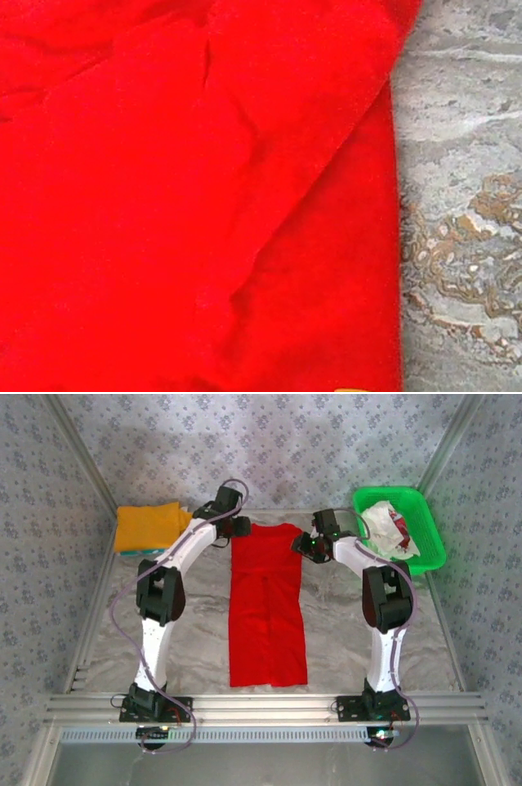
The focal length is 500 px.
### Give me the direct distance from the surface at (373, 207) to the folded-in sleeve at (137, 213). Use mm. No need to be exact. Don't use digits.
eighty-four millimetres

### depth check: the surface at (363, 172) vs the folded-in sleeve at (137, 213), which is farther
the folded-in sleeve at (137, 213)

### please estimate depth for the surface at (137, 130)
Use mm. No need to be exact. Don't use digits.
one hundred eighty-one millimetres

### Next, the distance between the surface at (137, 130) and the surface at (363, 172). Use mm. No need to be exact. Don't use digits.
eighty-three millimetres

### does the surface at (37, 337) sit closer to the lens than the surface at (486, 319) does
Yes or no?
no

